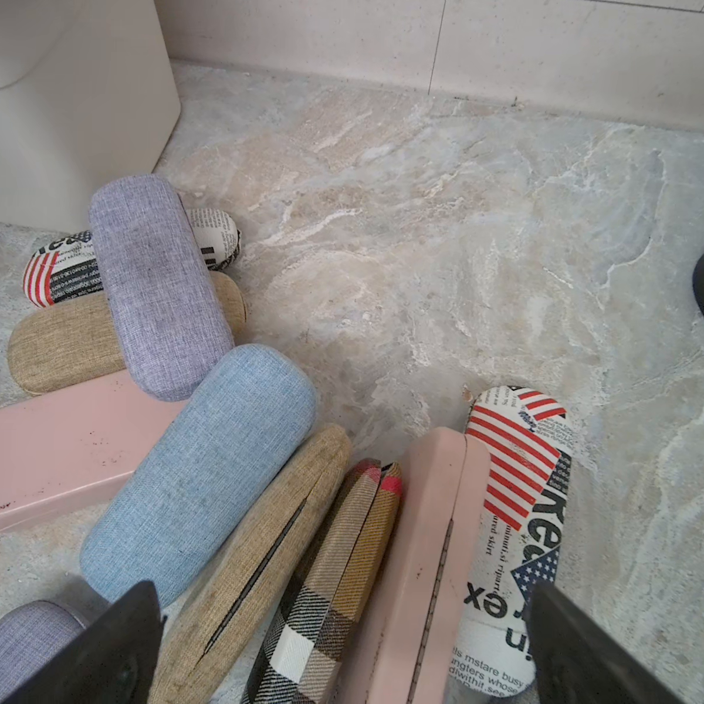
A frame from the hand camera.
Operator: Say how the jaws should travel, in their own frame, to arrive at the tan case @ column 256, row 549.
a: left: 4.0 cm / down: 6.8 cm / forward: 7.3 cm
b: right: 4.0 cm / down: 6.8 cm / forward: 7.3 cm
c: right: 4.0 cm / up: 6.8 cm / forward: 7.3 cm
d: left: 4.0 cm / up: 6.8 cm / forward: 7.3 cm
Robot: a: left: 4.0 cm / down: 6.8 cm / forward: 7.3 cm
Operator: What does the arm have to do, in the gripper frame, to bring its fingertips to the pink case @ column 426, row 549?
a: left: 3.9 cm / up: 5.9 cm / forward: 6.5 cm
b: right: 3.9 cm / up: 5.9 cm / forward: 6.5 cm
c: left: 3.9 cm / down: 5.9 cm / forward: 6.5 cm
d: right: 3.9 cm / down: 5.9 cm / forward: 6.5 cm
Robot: d: right: 3.9 cm / down: 5.9 cm / forward: 6.5 cm
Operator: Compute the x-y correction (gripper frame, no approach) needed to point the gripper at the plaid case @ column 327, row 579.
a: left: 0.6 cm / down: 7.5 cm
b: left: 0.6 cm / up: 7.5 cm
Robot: a: left: 0.6 cm / down: 7.5 cm
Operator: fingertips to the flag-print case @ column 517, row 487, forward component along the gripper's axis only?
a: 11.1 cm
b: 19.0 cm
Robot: a: 11.1 cm
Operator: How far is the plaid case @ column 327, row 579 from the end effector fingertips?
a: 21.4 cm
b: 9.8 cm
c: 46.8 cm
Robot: b: 9.8 cm
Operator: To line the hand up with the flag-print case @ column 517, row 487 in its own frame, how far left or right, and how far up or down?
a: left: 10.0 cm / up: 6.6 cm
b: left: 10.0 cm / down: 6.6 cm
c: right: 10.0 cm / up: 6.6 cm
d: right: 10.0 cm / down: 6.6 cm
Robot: d: right: 10.0 cm / down: 6.6 cm
